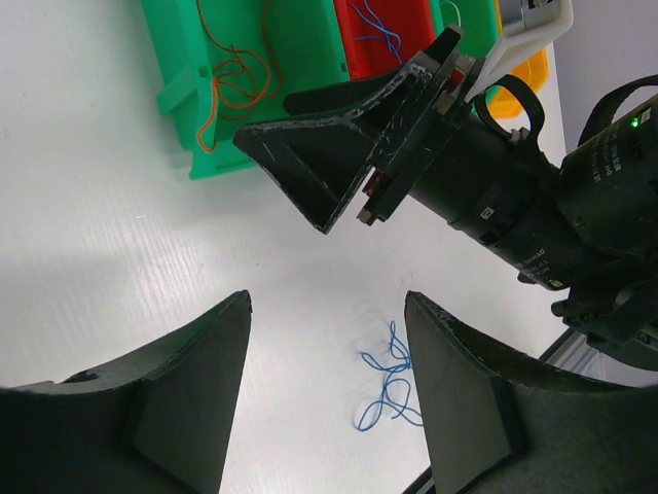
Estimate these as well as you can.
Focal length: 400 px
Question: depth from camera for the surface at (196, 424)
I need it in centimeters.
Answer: About 9.0 cm from the camera.

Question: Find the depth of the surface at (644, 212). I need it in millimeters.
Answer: I'd say 157 mm.

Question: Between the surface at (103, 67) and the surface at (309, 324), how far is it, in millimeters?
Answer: The distance is about 254 mm.

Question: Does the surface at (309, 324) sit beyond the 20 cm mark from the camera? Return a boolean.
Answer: true

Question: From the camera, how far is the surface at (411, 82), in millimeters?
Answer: About 165 mm.

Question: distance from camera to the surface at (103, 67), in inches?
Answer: Approximately 10.4 in.

